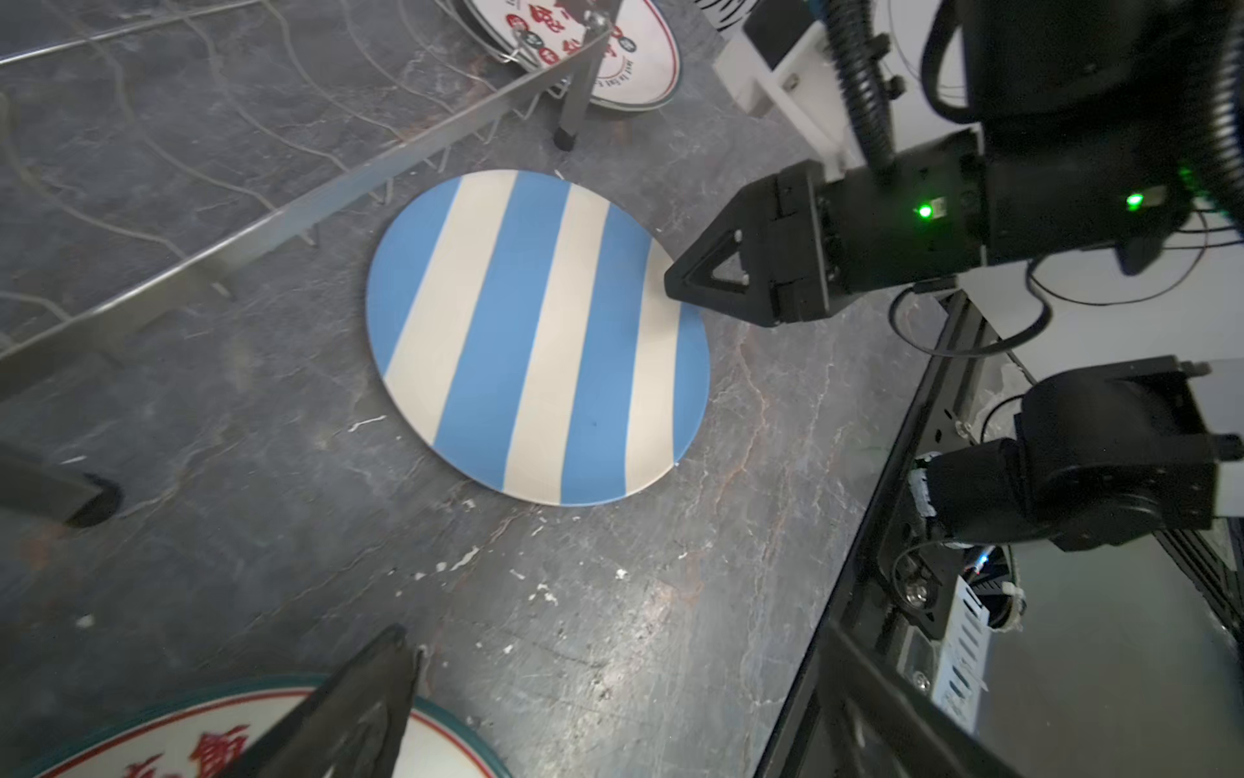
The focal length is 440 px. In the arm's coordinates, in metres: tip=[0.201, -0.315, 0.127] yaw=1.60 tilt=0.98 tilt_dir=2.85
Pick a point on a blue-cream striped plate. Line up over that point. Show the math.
Blue-cream striped plate: pixel (541, 360)
Spot straight below the gripper: (495, 630)
Offset right in the picture ≈ 0.011 m
Offset up in the picture ≈ 0.128 m
Picture right, in the arm's axes = (cos(yaw), sin(yaw)) = (cos(1.60), sin(1.60)) = (-0.029, 1.000)
Picture up, in the arm's axes = (-sin(yaw), cos(yaw)) = (-1.000, -0.029)
Move = offset right · picture right + offset up · picture up = 0.011 · (-0.029, 1.000) + 0.128 · (-1.000, -0.029) = (-0.128, 0.007) m
Goal = tip + move = (0.201, -0.315) + (-0.128, 0.007) = (0.073, -0.308) m
Length of the move = √((-0.128)² + 0.007²) = 0.128 m
Lined up to begin with (within 0.02 m)? 0.128 ≥ 0.02, so no
